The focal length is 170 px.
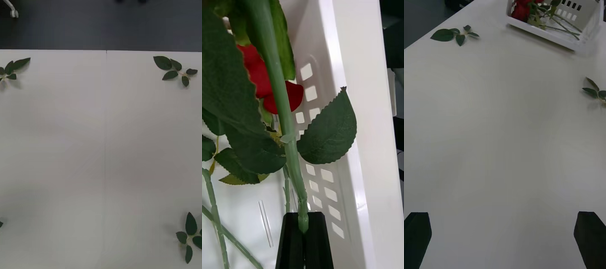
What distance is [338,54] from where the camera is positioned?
156mm

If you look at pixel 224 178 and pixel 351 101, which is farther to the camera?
pixel 351 101

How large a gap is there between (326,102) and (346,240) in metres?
0.167

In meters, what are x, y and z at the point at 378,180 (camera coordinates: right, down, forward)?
(0.156, 0.092, 0.331)

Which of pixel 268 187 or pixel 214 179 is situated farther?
pixel 268 187

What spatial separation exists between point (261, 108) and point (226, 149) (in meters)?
0.061

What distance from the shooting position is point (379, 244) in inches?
13.34

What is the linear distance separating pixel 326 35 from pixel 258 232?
254 millimetres

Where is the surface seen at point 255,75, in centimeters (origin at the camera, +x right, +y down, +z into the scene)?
(-4.5, -6.1, 16.6)

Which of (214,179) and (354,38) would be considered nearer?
(214,179)

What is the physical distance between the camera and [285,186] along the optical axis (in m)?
0.239

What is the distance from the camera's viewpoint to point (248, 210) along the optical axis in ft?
0.732

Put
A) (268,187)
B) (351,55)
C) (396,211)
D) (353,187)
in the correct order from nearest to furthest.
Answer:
(353,187) → (268,187) → (351,55) → (396,211)

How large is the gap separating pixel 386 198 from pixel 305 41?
0.335m

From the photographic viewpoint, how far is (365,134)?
0.313 m

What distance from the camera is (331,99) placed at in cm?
16.3

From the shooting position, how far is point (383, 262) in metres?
0.343

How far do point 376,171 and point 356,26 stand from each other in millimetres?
276

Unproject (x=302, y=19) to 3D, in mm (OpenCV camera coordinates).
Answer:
(2, -120, 169)

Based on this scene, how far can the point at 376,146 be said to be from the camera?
32.5cm

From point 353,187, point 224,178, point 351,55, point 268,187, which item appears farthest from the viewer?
point 351,55

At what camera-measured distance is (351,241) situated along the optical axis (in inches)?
7.47

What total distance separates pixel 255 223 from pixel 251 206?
27 mm
